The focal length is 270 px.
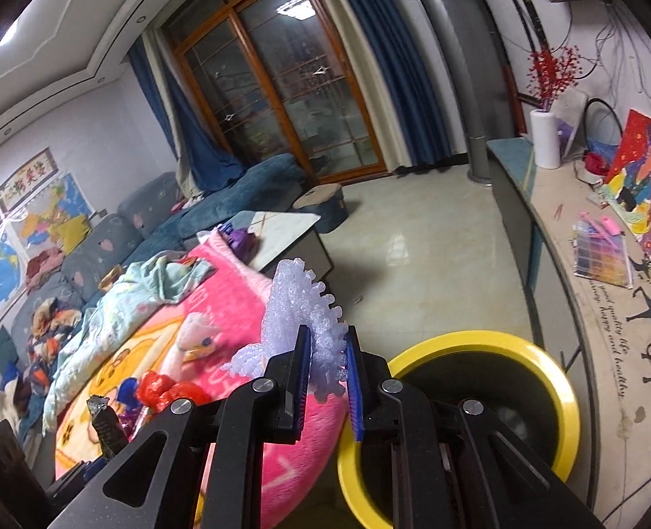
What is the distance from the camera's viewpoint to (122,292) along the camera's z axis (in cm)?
61.8

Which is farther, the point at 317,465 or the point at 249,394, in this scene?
the point at 317,465

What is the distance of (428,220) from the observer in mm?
1452

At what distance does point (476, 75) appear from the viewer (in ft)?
3.543

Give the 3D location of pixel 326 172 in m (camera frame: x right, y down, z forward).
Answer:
(0.006, -0.956, 2.648)

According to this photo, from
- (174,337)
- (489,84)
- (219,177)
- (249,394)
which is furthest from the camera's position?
(219,177)

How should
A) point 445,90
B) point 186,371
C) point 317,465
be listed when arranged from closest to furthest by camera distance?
point 317,465 < point 186,371 < point 445,90

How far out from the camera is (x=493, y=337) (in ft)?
0.902

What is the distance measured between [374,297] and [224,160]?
2211 millimetres

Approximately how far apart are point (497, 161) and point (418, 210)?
2.537ft

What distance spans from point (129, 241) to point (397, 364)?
9.602 feet

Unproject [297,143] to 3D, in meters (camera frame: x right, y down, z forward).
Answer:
(-0.278, -1.185, 2.403)

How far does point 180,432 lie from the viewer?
52 millimetres

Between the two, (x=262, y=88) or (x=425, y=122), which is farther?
(x=262, y=88)

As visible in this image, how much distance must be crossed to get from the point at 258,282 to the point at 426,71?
1870 millimetres

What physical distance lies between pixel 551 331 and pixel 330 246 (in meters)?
1.326

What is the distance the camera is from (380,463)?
0.265 meters

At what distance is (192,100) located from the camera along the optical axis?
222.7 centimetres

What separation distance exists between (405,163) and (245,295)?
185.2 centimetres

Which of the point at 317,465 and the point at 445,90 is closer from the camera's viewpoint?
the point at 317,465

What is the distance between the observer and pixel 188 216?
2077mm

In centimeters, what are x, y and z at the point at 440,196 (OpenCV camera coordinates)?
(75.6, -45.0, 160.3)

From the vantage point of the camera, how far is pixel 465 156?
1.791 metres
